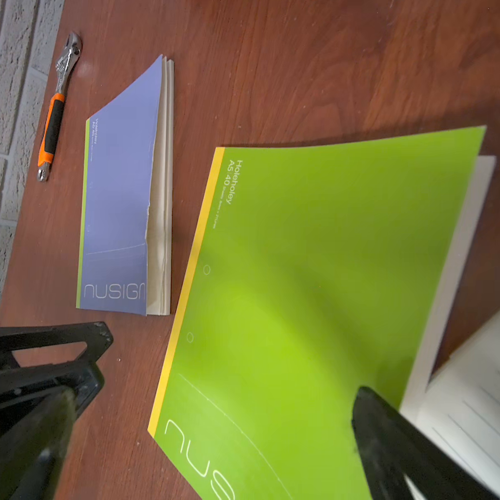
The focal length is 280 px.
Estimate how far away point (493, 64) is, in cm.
11.6
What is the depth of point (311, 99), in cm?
16.4
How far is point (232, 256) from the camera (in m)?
0.185
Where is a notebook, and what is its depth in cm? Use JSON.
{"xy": [126, 207], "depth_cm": 26.0}
